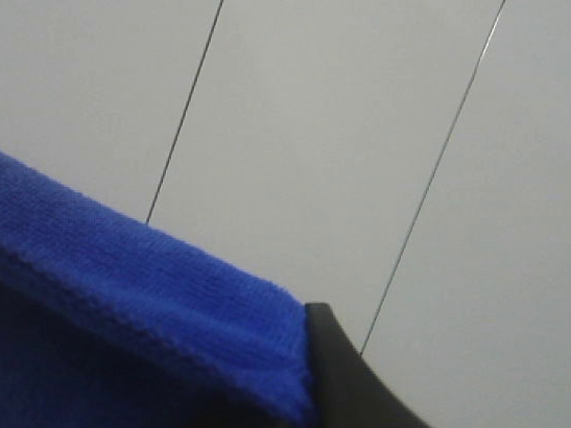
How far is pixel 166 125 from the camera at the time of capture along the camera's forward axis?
23.84 inches

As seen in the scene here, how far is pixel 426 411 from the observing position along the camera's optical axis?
0.69 m

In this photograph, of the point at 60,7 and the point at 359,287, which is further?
the point at 359,287

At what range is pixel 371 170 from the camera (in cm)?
63.1

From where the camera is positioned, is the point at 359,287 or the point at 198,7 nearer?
the point at 198,7

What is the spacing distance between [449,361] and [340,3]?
459 millimetres

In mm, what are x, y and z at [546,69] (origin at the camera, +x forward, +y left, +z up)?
(597, -300, 166)

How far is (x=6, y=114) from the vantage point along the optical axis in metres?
0.60

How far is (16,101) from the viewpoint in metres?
0.60

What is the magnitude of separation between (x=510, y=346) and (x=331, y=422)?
0.66 meters

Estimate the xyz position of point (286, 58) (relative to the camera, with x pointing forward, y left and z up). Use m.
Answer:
(0.598, -0.001, 0.178)

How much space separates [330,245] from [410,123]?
17.8 centimetres

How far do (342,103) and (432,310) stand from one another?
284 mm

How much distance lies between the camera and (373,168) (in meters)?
0.63

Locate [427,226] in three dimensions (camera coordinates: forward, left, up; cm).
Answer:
(64.5, -17.6, -1.5)

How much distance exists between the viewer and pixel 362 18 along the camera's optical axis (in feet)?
1.93

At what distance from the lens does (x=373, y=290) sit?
0.67 m

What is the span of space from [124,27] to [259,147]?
19.6 centimetres

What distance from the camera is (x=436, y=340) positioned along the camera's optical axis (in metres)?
0.67

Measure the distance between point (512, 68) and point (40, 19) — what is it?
529 millimetres
